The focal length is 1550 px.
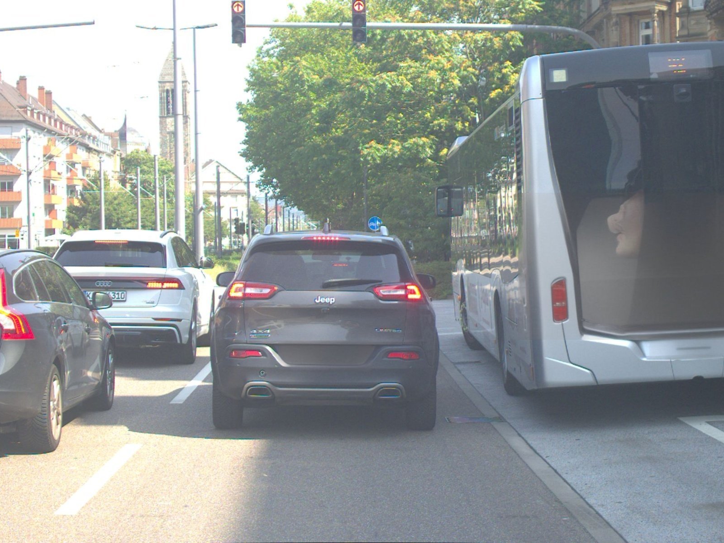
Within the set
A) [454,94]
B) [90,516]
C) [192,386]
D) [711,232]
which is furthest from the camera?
[454,94]

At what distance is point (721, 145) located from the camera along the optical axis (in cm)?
1217

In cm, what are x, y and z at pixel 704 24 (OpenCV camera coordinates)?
(1179, -846, 5340)

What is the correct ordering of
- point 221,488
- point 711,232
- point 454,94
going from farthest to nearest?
1. point 454,94
2. point 711,232
3. point 221,488

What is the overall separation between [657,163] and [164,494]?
4997 millimetres

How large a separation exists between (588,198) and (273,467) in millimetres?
3368

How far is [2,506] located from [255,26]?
20792 millimetres

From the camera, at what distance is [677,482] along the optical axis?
9.74 m

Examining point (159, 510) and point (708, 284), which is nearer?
point (159, 510)

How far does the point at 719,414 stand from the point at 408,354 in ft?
8.78

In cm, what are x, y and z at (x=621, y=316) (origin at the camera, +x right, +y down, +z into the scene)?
(202, 35, 1210)

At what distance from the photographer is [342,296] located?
1193 centimetres

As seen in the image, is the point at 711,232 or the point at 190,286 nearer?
the point at 711,232

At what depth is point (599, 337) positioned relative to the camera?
39.9 ft

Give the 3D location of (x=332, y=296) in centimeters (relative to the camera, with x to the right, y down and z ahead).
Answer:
(-23, 19, 1192)

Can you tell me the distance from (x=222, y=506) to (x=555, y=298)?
4060mm

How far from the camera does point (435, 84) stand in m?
69.1

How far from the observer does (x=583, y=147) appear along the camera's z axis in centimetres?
1209

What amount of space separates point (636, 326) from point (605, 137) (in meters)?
1.50

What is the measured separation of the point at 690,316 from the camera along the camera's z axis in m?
12.2

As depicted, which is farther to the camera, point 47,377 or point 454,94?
point 454,94

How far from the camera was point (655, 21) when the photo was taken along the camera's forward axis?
223 ft

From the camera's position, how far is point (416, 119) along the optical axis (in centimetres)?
7314
